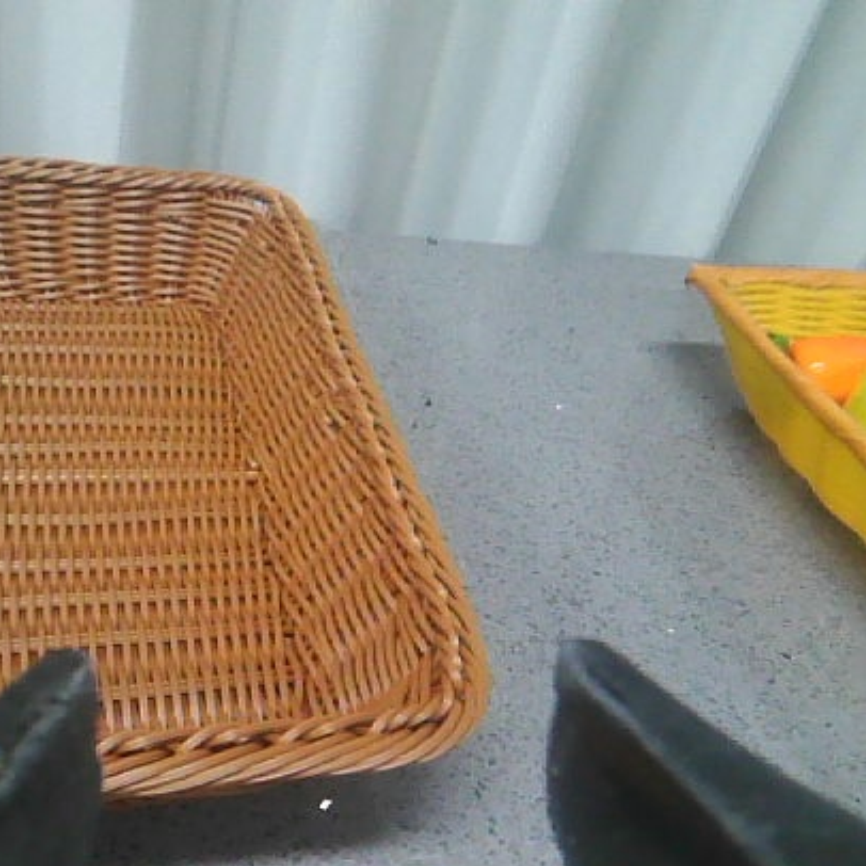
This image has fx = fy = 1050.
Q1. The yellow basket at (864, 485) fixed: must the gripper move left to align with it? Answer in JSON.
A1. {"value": false}

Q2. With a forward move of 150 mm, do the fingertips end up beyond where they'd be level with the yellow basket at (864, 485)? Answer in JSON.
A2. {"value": false}

